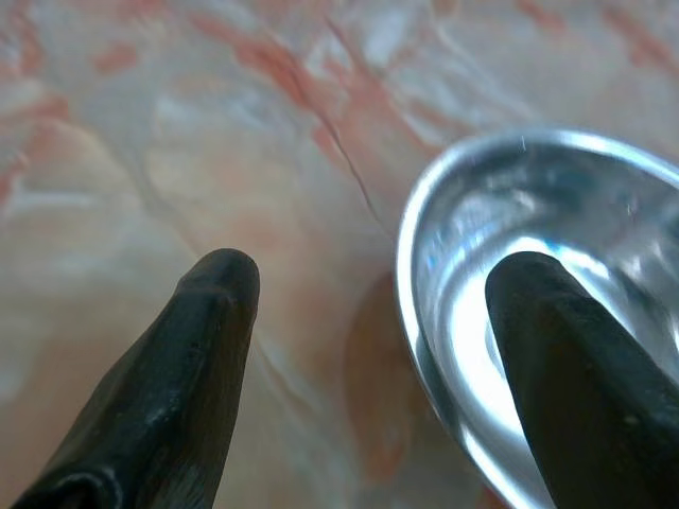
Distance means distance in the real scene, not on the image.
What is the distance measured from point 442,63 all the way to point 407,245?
0.179m

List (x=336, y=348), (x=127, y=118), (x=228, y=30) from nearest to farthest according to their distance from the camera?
(x=336, y=348) < (x=127, y=118) < (x=228, y=30)

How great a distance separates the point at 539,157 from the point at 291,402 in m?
0.129

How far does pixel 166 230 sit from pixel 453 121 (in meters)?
0.161

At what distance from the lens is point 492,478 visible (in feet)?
0.325

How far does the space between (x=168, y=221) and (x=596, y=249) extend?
185 millimetres

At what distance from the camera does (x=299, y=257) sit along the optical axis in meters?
0.177

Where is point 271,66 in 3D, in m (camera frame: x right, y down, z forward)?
(-0.038, -0.104, 0.234)

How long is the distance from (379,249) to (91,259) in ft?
0.376

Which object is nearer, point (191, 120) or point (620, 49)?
point (191, 120)

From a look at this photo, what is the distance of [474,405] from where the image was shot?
0.152 m

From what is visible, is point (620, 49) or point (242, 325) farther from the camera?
point (620, 49)

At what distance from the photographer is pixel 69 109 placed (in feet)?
0.652

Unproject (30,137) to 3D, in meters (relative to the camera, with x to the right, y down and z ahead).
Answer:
(-0.137, -0.052, 0.188)

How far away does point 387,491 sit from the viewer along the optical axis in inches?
5.46

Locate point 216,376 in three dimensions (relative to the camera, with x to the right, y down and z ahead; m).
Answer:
(-0.019, 0.020, 0.067)

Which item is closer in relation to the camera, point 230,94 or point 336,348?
point 336,348

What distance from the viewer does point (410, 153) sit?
0.713 feet

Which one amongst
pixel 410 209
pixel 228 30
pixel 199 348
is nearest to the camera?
pixel 199 348

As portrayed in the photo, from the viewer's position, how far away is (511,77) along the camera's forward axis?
0.264 meters

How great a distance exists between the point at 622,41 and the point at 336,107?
0.780ft

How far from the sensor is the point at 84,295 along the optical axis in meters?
0.156

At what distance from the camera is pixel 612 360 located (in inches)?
2.46
